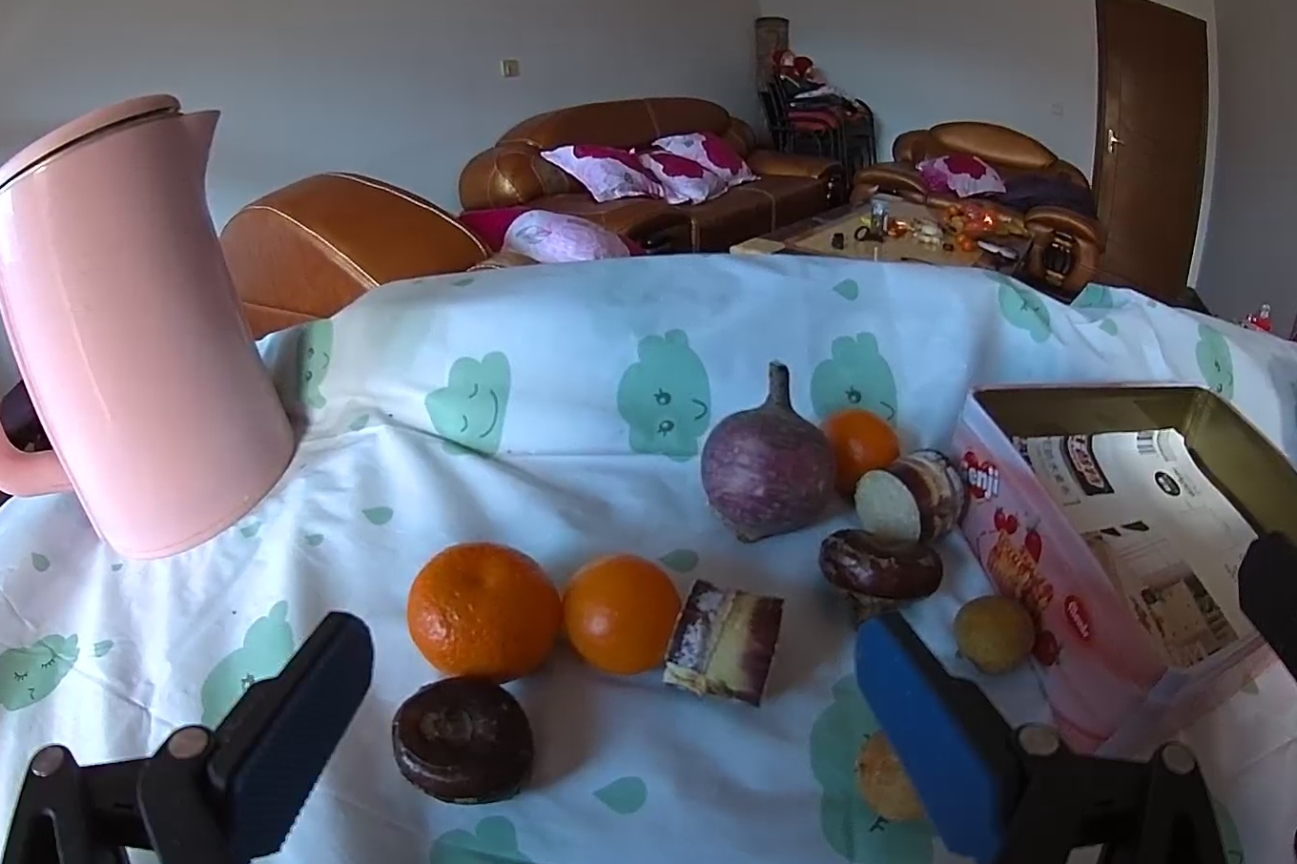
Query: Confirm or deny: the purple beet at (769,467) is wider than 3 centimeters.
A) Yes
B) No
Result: A
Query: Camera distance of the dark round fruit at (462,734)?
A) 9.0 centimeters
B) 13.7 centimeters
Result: B
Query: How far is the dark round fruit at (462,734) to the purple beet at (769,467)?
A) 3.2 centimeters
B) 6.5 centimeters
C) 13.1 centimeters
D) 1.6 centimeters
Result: C
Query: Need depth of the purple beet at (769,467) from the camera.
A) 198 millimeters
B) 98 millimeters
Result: A
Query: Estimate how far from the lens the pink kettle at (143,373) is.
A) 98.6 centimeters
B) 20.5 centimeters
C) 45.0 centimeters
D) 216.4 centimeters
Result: B
